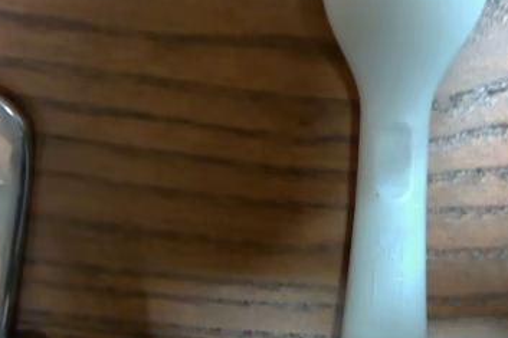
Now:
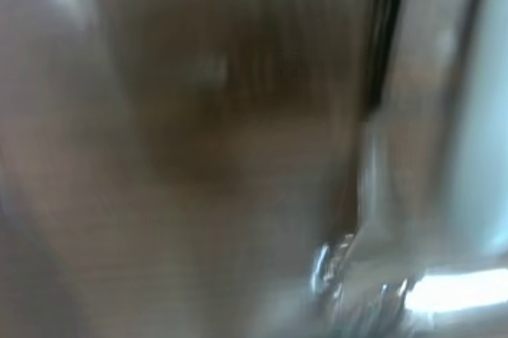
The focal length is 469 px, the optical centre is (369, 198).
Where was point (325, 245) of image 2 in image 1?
out of view
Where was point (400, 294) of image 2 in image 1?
out of view
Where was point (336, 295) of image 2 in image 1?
out of view
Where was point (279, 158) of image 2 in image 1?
out of view
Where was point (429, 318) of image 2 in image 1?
out of view
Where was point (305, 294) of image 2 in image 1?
out of view
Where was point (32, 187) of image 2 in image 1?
out of view
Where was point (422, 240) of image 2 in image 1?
out of view
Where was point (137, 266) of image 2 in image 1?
out of view
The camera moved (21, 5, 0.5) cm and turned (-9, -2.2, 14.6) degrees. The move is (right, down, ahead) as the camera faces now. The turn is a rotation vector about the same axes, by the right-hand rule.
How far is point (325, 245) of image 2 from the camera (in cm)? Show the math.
In image 1: out of view, so can't triangulate
Estimated depth ~ 13.1 cm
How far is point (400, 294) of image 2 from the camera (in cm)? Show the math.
In image 1: out of view, so can't triangulate
Estimated depth ~ 13.9 cm
